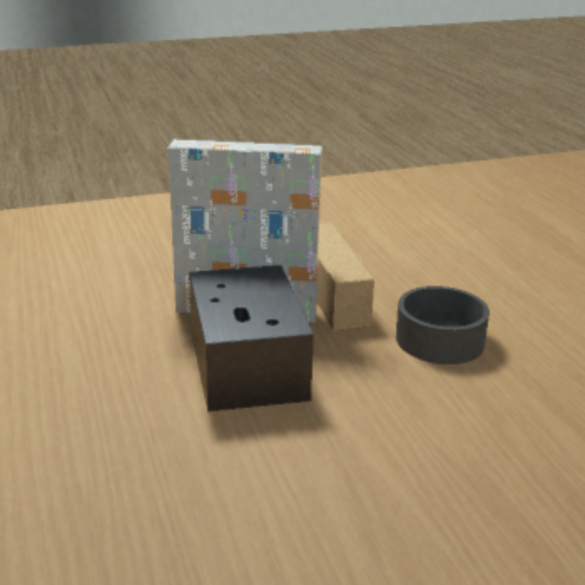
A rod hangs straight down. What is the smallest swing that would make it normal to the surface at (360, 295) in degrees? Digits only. 90
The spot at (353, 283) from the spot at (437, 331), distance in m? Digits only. 0.07
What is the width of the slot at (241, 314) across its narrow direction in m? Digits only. 0.01
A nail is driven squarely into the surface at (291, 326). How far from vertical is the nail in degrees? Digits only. 1
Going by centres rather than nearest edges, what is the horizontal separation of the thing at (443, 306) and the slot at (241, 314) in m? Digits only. 0.14
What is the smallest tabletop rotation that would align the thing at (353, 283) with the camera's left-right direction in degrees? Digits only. 75
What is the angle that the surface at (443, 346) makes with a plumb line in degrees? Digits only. 1
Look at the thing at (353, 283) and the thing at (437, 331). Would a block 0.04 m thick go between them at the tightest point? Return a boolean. False
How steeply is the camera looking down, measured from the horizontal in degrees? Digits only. 28
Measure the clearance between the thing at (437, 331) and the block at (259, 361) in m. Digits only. 0.07
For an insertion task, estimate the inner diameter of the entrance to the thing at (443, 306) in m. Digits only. 0.05
